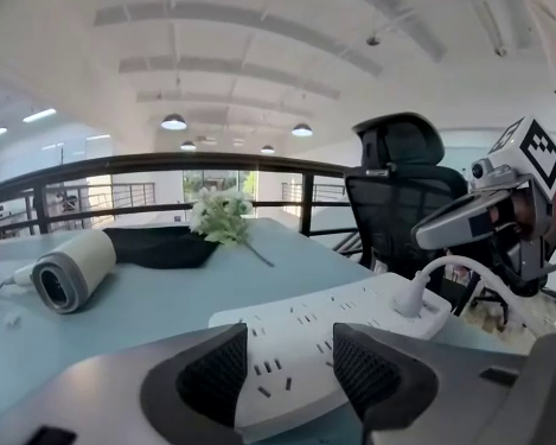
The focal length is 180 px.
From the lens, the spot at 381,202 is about 63 cm away.
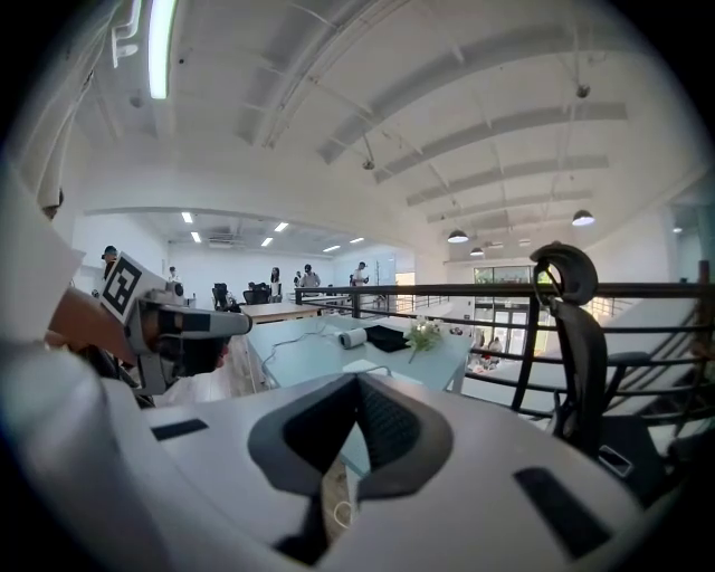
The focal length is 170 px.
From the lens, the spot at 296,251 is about 601 cm away.
